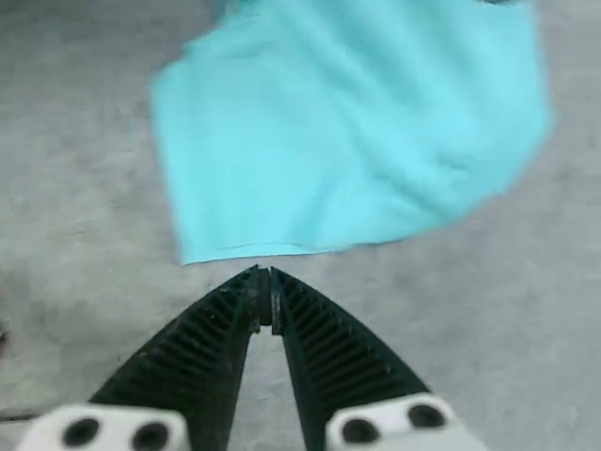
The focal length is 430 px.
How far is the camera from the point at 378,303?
28.7 cm

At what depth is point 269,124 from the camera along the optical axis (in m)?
0.23

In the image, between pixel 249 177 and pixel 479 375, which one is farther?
pixel 479 375

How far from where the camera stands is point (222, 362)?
0.09 m

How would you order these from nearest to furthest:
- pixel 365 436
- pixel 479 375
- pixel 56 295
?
1. pixel 365 436
2. pixel 56 295
3. pixel 479 375

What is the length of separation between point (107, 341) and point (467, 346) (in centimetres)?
24.9

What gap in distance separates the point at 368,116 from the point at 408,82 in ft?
0.09

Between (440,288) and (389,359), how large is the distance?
214 mm

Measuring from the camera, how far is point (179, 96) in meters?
0.22

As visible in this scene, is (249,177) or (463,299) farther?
(463,299)

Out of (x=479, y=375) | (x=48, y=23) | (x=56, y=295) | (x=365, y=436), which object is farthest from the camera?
(x=479, y=375)

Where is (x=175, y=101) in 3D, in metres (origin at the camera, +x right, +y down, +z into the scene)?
(-0.062, -0.061, 0.219)

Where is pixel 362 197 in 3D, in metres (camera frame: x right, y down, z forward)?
(0.041, -0.013, 0.255)

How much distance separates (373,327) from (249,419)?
0.367 feet

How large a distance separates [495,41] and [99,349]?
29.1 cm

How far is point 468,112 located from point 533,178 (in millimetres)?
75

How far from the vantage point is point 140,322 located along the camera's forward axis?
0.871 feet

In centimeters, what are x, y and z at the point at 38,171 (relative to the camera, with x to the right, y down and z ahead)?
(-13.4, -2.5, 22.4)

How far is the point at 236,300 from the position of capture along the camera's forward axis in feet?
0.38

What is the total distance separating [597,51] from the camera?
0.818ft

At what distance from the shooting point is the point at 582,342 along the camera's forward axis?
33.4 centimetres

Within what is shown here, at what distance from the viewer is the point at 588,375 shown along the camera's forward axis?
1.145 ft

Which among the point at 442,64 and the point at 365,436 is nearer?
the point at 365,436
